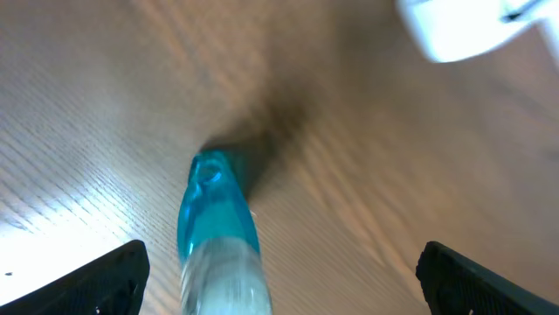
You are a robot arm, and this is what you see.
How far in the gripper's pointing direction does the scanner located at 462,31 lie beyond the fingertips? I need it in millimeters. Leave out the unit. 205
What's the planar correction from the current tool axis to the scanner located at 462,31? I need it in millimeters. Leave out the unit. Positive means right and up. [162, 63]
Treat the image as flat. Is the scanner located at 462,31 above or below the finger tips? above
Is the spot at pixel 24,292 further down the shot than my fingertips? yes
